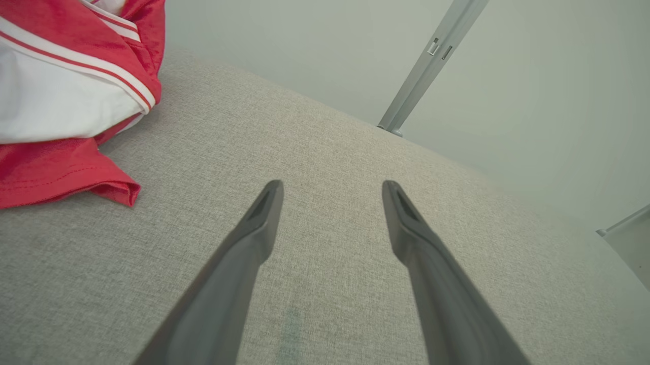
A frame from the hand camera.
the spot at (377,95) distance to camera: 676 mm
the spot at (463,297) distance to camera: 63 mm
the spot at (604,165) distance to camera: 717 mm
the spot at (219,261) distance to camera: 70 mm
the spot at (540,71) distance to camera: 585 mm
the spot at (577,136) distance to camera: 674 mm
